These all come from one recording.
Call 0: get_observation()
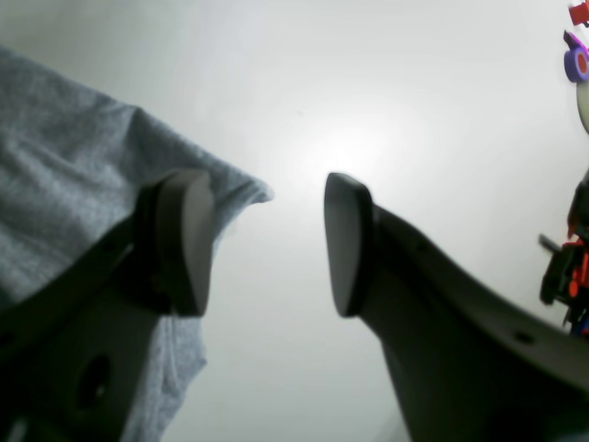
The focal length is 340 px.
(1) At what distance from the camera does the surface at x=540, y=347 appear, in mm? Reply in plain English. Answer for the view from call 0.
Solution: The surface at x=540, y=347 appears at a camera distance of 53 mm.
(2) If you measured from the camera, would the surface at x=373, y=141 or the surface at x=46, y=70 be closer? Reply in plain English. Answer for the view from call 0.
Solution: Looking at the surface at x=373, y=141 and the surface at x=46, y=70, what sits nearer the lens is the surface at x=46, y=70.
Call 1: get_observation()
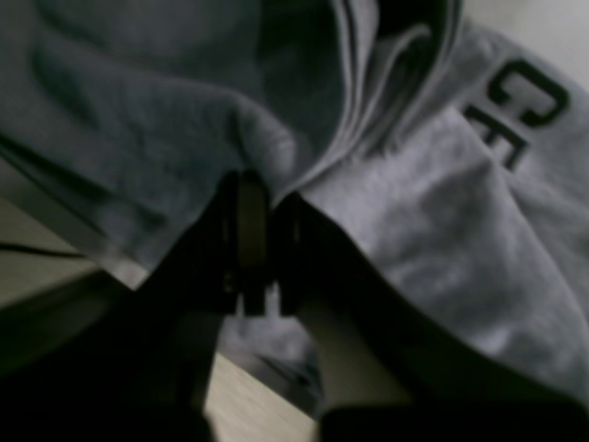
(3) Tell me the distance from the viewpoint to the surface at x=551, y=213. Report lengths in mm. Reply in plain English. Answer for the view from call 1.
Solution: The photo places the surface at x=551, y=213 at a depth of 159 mm.
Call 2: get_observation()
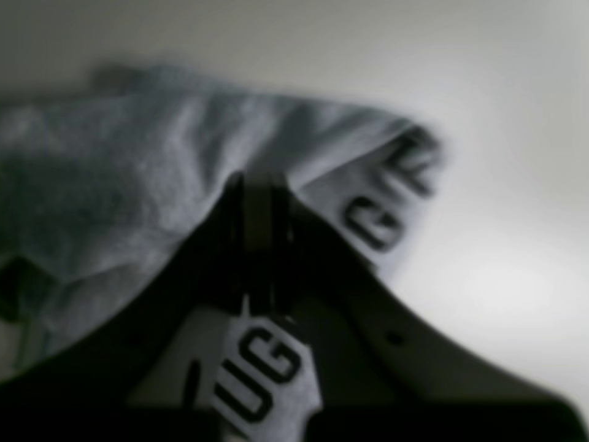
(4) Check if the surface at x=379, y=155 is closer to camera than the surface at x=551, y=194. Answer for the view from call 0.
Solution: Yes
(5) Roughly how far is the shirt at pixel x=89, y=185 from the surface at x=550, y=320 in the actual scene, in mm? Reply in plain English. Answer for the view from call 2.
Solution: The shirt at pixel x=89, y=185 and the surface at x=550, y=320 sit about 353 mm from each other.
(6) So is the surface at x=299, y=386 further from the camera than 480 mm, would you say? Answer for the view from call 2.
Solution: No
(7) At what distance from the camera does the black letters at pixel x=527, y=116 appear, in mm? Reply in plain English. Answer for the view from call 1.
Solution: From the look of it, the black letters at pixel x=527, y=116 are 165 mm from the camera.
